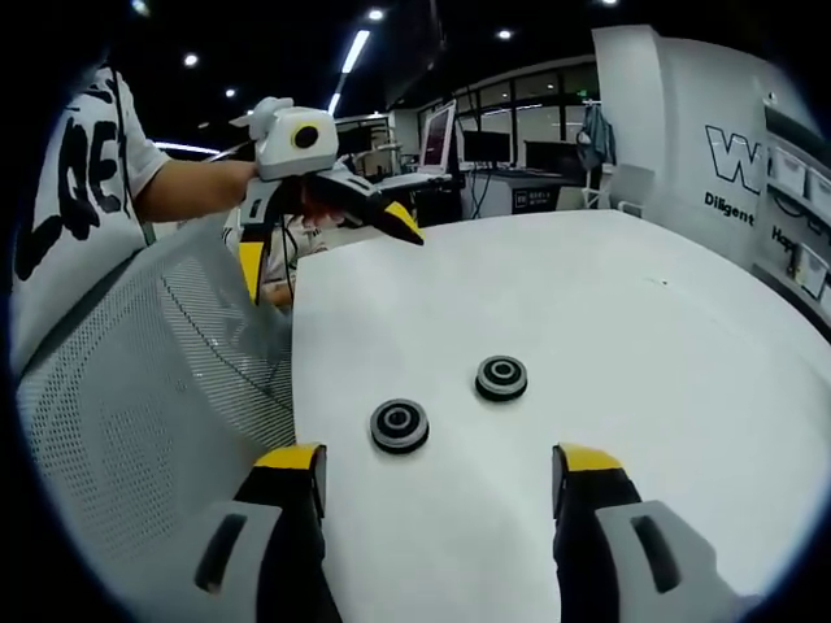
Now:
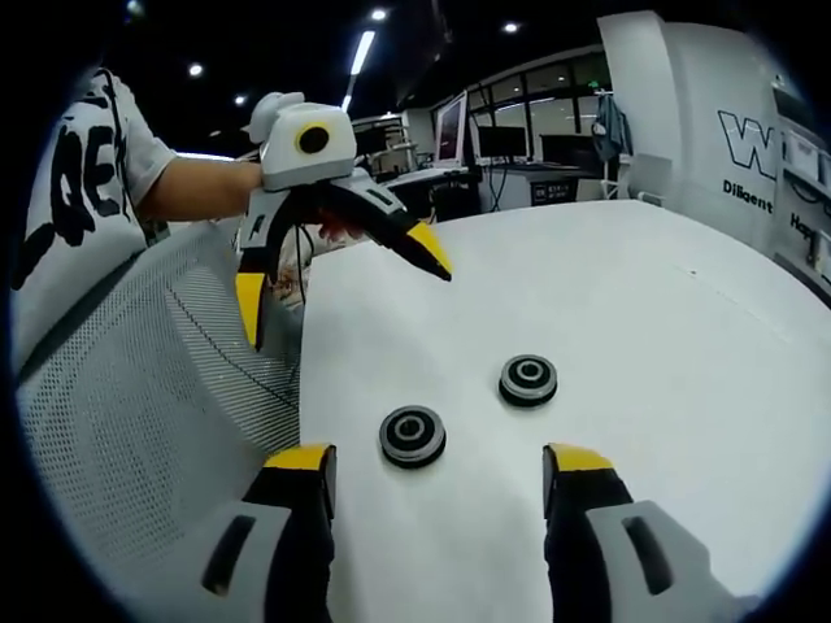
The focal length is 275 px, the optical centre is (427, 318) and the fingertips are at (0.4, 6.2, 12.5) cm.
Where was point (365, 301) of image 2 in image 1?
[349, 300]
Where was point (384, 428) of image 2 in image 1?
[375, 418]
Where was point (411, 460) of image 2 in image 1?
[398, 446]
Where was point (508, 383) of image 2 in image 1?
[483, 380]
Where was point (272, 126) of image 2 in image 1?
[270, 125]
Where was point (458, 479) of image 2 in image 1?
[441, 466]
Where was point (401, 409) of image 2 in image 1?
[390, 402]
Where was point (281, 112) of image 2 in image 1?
[278, 114]
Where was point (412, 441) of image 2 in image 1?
[399, 430]
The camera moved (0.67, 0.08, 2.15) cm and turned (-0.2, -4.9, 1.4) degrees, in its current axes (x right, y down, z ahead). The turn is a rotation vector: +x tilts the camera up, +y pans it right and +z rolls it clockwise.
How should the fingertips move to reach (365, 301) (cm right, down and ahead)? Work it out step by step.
Same point in image 1: (349, 300)
Lens distortion: small
Without the rotation = (349, 300) rotated by (0.2, 4.9, -1.4) degrees = (373, 301)
Parallax in x = 373 - 365 = 8 px, too small to triangulate
Depth ~ 35.5 cm
Right of the camera = (x - centre x) * depth / focal length = (365 - 427) * 35.5 / 275 = -8.0 cm
Down from the camera = (y - centre y) * depth / focal length = (301 - 318) * 35.5 / 275 = -2.2 cm
Offset = (right, down, depth) - fingertips = (-8.0, -2.2, 35.5) - (0.4, 6.2, 12.5) = (-8.4, -8.4, 23.0) cm
Between the fingers? no
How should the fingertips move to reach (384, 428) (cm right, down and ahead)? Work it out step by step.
Same point in image 1: (375, 418)
Lens distortion: too large to triangulate
Depth ~ 16.9 cm
Right of the camera ~ -2.8 cm
Down from the camera ~ 7.2 cm
Offset = (right, down, depth) - fingertips = (-2.8, 7.2, 16.9) - (0.4, 6.2, 12.5) = (-3.2, 1.0, 4.4) cm
Between the fingers? no
